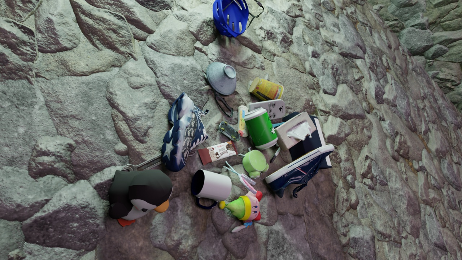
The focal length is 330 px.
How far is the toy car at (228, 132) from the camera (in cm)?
116.6
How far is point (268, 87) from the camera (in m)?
1.279
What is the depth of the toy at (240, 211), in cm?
105.5
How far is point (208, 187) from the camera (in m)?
0.965
